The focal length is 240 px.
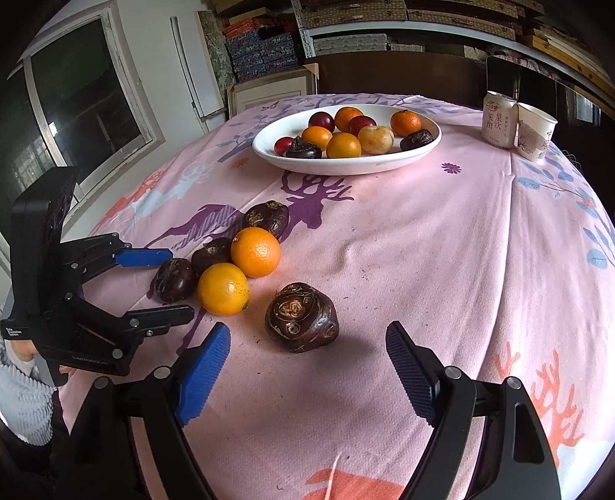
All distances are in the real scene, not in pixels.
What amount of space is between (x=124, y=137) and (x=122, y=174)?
0.266 m

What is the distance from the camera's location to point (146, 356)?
0.141 m

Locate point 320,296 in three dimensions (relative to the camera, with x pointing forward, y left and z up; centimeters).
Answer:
(13.6, -0.6, -2.0)

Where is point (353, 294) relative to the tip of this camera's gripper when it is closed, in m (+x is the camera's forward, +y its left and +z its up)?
(0.025, -0.028, 0.015)

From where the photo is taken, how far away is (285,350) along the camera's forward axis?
136mm

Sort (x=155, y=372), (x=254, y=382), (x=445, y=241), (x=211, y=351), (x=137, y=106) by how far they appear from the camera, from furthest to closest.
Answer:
(x=137, y=106) → (x=445, y=241) → (x=254, y=382) → (x=211, y=351) → (x=155, y=372)

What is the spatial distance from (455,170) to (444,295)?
7.13 inches

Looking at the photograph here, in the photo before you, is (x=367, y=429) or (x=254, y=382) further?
(x=254, y=382)

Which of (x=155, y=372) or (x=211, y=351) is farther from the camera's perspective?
(x=211, y=351)

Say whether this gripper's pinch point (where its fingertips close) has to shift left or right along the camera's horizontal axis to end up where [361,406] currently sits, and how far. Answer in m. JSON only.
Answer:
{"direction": "right", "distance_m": 0.025}

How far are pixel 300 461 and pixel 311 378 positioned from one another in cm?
4.8

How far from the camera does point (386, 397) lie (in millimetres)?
103

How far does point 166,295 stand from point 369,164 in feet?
0.691

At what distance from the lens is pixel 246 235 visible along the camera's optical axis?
161 millimetres

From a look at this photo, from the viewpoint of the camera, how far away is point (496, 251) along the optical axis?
0.145m

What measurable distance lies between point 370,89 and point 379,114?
870mm

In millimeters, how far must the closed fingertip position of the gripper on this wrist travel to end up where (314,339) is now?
7

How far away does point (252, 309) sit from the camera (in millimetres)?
161

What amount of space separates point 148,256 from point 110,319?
0.301 feet

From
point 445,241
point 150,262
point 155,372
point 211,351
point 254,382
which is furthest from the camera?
point 150,262

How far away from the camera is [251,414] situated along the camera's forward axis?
10.8 centimetres

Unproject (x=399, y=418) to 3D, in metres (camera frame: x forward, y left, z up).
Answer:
(0.094, -0.046, -0.078)

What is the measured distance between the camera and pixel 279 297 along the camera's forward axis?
0.454 feet

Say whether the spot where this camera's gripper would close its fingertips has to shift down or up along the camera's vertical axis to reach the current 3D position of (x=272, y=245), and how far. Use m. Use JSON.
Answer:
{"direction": "up", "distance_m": 0.049}

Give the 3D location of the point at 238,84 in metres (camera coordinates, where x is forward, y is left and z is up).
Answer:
(1.153, 0.456, 1.145)

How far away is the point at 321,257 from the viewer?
7.13 inches
